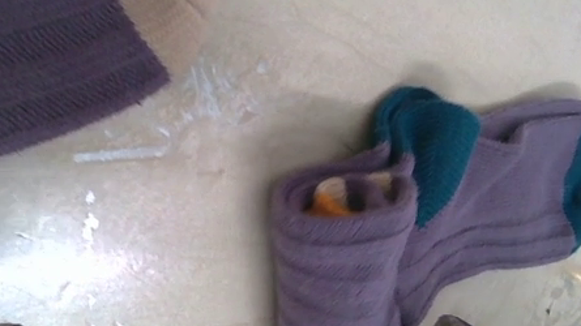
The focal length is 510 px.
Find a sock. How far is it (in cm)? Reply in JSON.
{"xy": [338, 321], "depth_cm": 15.2}
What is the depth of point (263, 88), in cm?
14.9
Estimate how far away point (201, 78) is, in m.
0.137
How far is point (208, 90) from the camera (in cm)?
13.9
